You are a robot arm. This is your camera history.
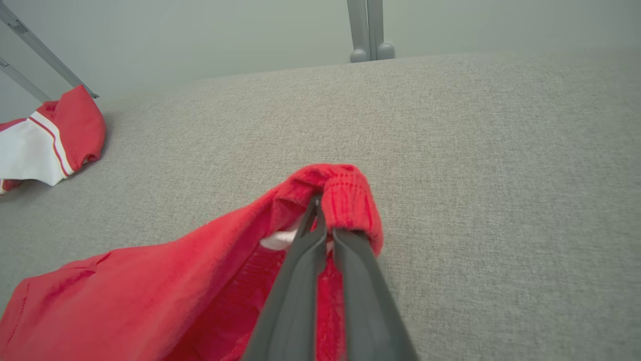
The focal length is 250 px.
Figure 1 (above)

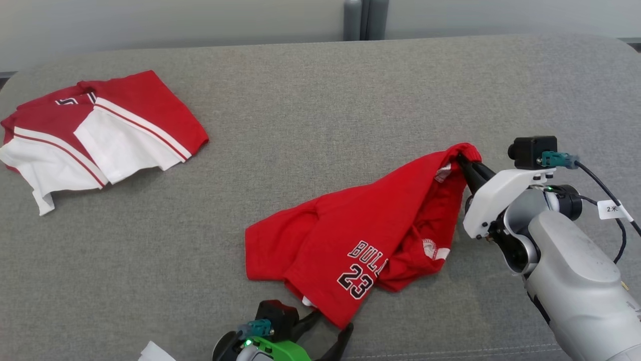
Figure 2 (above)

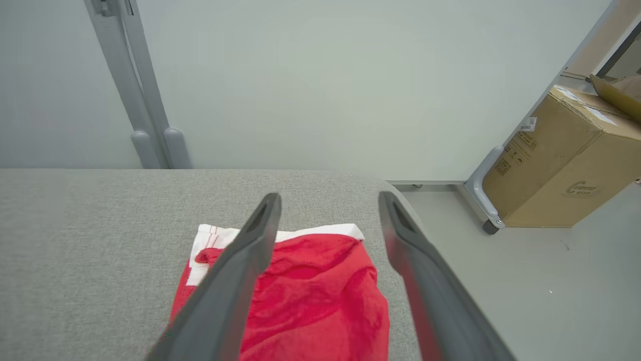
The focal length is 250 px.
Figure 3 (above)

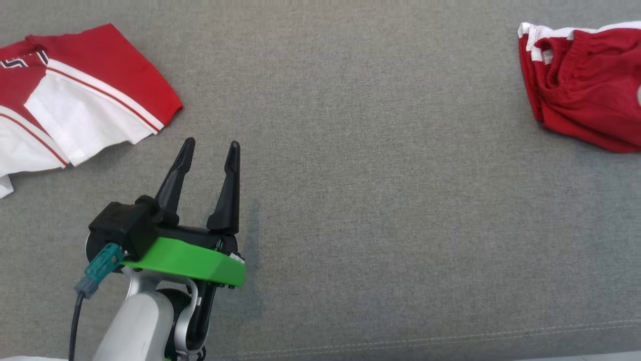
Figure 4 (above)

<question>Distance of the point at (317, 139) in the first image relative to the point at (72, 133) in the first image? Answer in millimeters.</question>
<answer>319 mm</answer>
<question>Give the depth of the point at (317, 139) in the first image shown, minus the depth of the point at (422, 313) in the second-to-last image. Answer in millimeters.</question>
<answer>149 mm</answer>
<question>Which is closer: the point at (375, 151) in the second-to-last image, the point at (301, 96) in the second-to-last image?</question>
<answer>The point at (301, 96) in the second-to-last image</answer>
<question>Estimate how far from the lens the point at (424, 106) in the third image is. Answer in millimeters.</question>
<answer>588 mm</answer>
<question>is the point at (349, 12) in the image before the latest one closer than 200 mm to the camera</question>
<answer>No</answer>
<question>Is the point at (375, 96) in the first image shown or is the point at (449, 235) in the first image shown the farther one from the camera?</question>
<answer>The point at (375, 96) in the first image shown</answer>
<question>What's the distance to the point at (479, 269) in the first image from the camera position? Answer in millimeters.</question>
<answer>136 mm</answer>
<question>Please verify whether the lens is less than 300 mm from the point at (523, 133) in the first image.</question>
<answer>Yes</answer>
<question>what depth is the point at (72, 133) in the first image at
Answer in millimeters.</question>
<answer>294 mm</answer>
